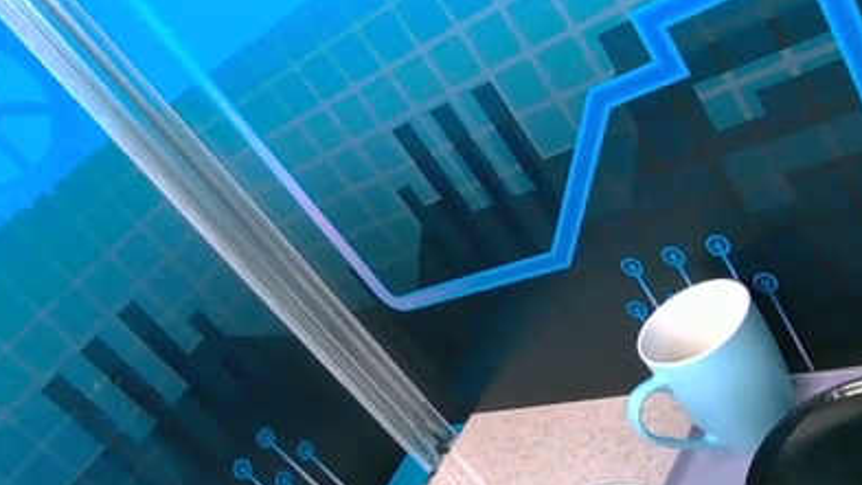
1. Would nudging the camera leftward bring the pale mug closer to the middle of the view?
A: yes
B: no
B
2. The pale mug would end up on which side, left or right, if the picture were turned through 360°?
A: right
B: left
A
